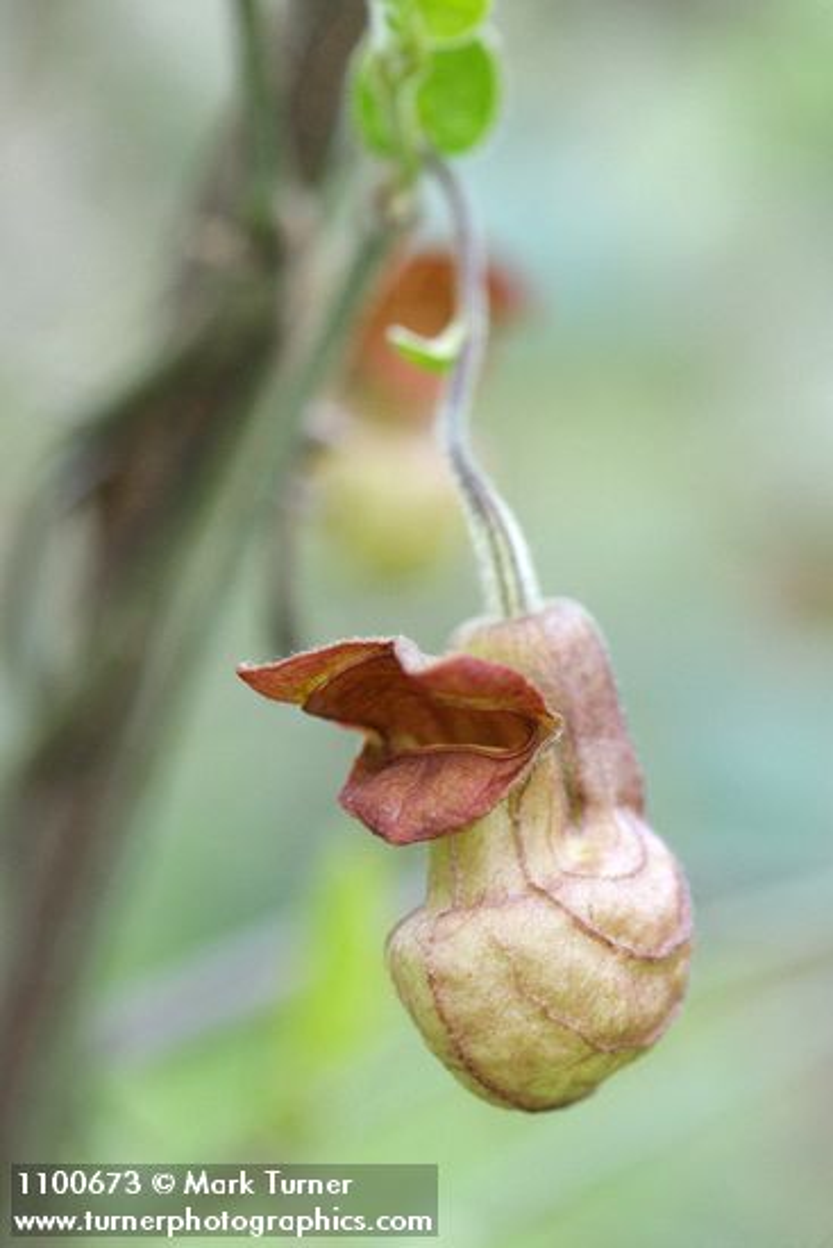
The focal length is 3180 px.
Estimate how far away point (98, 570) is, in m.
0.251
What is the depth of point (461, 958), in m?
0.187
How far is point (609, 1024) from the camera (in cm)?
18.6
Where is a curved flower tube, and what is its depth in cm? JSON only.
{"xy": [509, 849], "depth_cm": 19.3}
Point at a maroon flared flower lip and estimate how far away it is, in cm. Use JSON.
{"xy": [418, 729], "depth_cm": 19.1}
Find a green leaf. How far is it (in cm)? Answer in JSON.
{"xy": [459, 96], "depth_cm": 21.0}
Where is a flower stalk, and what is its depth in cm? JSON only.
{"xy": [455, 416], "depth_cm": 20.2}
